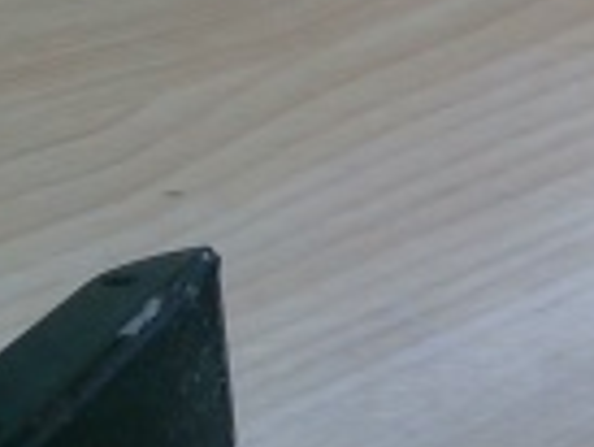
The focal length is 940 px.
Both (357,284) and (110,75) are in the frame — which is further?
(110,75)

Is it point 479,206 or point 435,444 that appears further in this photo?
point 479,206

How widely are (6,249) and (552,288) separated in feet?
0.33

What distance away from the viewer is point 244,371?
0.17 metres

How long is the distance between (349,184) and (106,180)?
4.7cm

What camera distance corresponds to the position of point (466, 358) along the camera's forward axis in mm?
160

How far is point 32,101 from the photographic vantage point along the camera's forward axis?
0.689 feet

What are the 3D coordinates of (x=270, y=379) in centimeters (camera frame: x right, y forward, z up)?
(-0.4, 16.4, -2.6)

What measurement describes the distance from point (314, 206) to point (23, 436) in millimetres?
118

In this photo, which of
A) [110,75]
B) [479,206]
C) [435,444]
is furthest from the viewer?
[110,75]

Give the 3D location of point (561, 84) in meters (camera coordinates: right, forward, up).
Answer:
(0.055, 0.191, 0.029)

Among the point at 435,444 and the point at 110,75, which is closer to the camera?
the point at 435,444

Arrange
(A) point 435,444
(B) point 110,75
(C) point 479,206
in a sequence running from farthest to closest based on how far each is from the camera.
(B) point 110,75 → (C) point 479,206 → (A) point 435,444

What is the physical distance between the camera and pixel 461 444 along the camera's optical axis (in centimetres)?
15.1

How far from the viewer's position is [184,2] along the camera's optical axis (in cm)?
22.1

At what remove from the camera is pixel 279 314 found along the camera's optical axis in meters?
0.17

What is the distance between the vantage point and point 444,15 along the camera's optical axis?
0.21 metres

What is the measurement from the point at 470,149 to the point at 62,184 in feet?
0.26

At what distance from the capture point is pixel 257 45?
0.21m

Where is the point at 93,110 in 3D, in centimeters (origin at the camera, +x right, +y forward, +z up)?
(-3.9, 20.6, 2.3)

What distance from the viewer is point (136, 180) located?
0.19 m

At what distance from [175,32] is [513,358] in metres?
0.11
